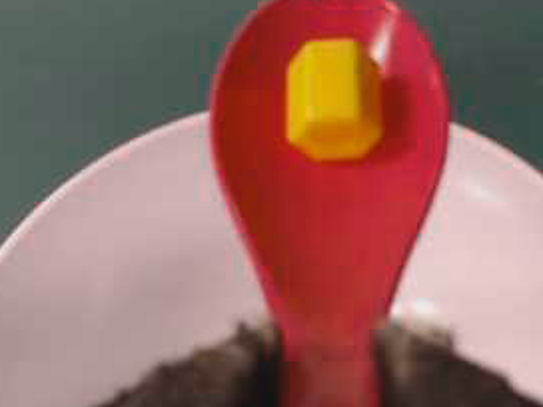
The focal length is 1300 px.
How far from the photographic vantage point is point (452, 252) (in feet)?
1.008

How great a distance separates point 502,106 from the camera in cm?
37.9

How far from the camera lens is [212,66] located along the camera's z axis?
40.4 centimetres

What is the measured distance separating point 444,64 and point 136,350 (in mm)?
136

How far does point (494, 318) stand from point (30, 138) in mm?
164

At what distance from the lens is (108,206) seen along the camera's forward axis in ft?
0.988

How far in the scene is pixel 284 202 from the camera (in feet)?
0.579

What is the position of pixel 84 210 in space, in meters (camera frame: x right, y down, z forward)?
(-0.042, 0.002, 0.298)

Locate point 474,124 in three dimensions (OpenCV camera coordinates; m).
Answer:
(0.059, -0.023, 0.378)

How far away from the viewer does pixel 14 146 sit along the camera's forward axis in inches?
15.75

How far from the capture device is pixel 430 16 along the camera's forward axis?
0.402 m

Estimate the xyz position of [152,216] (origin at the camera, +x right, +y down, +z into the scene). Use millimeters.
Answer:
(-28, 3, 309)

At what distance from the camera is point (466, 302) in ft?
1.017

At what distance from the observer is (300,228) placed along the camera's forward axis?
0.175 meters
